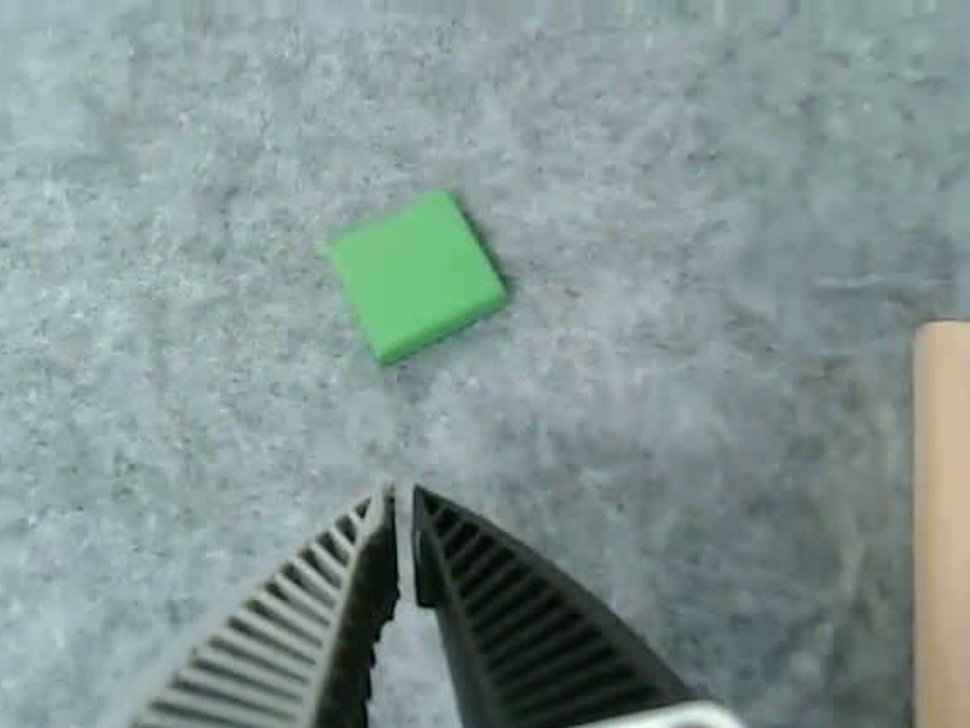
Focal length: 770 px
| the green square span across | 37 millimetres |
